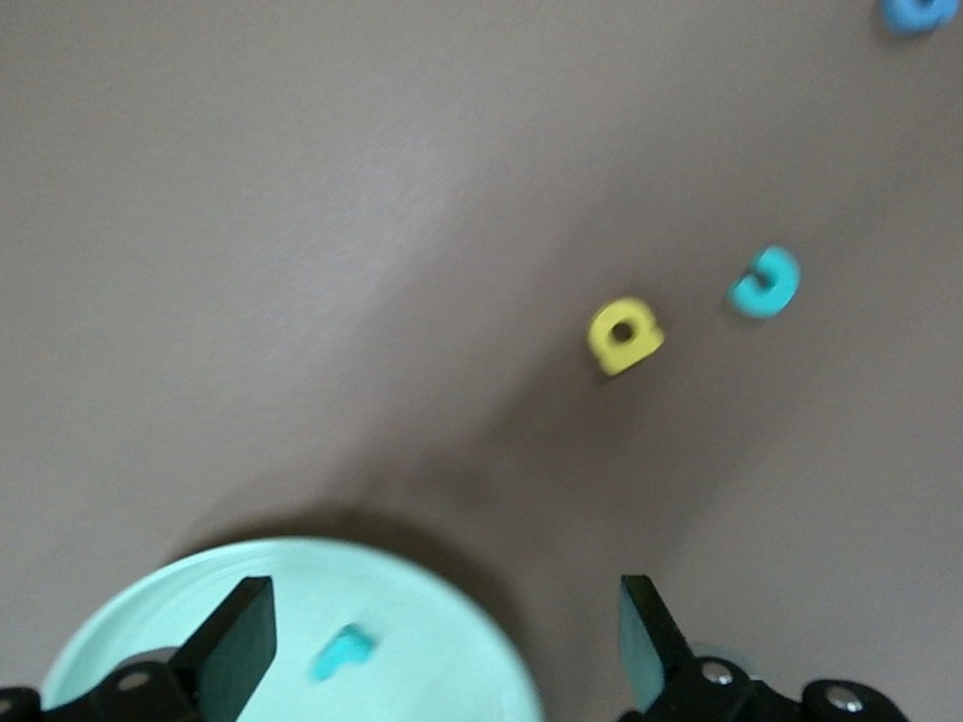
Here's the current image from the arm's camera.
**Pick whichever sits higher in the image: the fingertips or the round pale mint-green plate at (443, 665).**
In the image, the fingertips appear higher than the round pale mint-green plate at (443, 665).

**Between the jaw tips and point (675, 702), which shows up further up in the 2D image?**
The jaw tips are further up in the 2D image.

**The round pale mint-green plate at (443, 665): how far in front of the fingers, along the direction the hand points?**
Looks like 0.076 meters.

